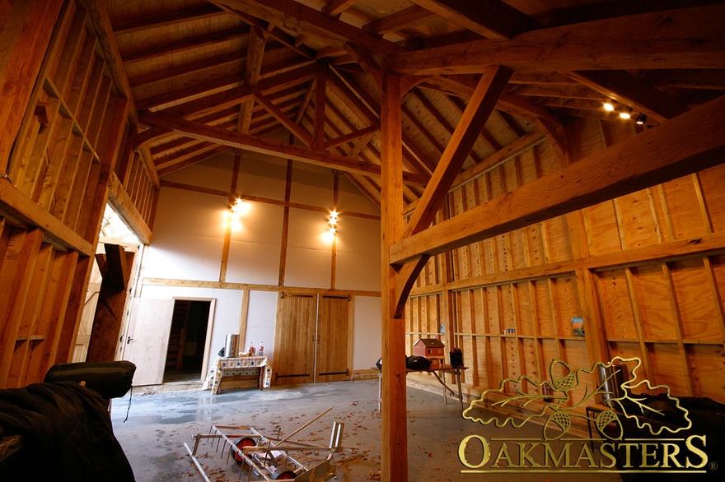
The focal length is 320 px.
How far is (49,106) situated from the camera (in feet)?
9.21

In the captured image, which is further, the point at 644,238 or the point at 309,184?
the point at 309,184

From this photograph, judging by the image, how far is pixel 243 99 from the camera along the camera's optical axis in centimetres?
621

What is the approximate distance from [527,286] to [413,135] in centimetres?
419

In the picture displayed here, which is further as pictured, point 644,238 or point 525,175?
point 525,175

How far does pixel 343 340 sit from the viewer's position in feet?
30.0

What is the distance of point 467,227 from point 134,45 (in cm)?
491

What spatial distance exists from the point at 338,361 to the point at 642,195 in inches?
300

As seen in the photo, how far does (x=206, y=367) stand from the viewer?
24.8ft

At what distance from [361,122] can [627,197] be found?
5877 mm

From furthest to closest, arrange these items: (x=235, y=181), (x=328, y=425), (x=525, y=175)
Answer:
(x=235, y=181)
(x=525, y=175)
(x=328, y=425)

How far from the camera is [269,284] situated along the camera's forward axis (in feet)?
28.3

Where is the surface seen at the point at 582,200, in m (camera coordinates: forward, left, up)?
(1.59, -1.10, 0.20)

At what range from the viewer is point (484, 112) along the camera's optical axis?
101 inches

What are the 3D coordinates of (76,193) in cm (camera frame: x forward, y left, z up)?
(367, 331, 55)

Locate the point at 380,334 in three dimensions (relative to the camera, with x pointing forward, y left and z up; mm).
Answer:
(9656, -539, -2844)

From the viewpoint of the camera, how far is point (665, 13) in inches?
62.6

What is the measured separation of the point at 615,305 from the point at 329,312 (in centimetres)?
669

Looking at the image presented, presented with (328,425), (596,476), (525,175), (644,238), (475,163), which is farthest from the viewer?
(475,163)

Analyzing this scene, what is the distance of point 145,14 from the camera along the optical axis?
13.0 feet

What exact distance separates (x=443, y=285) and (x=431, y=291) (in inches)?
21.6

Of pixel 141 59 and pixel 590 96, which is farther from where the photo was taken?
pixel 141 59

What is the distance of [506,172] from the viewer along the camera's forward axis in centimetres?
625
